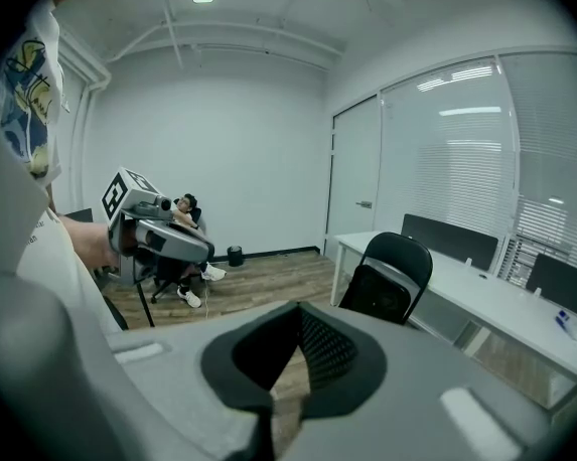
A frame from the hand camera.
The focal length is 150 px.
**Is the point at (x=412, y=123) at less than 6 ft from the camera? Yes or no?**
Yes

**Say the depth of the point at (x=318, y=199). Reply in plain English.**
Seen from the camera, the point at (x=318, y=199) lies at a depth of 8.2 ft.

**Give me the depth of the point at (x=174, y=312). Reply in plain English.**
As far as I can tell, the point at (x=174, y=312) is 4.0 ft from the camera.

**what's the real distance the point at (x=280, y=246) to the point at (x=241, y=254)
Reply in plain English.**
The real-world distance between the point at (x=280, y=246) and the point at (x=241, y=254) is approximately 2.1 ft.

**Depth of the point at (x=241, y=254) from the viewer? Reply in plain English.**
The point at (x=241, y=254) has a depth from the camera of 7.4 ft.

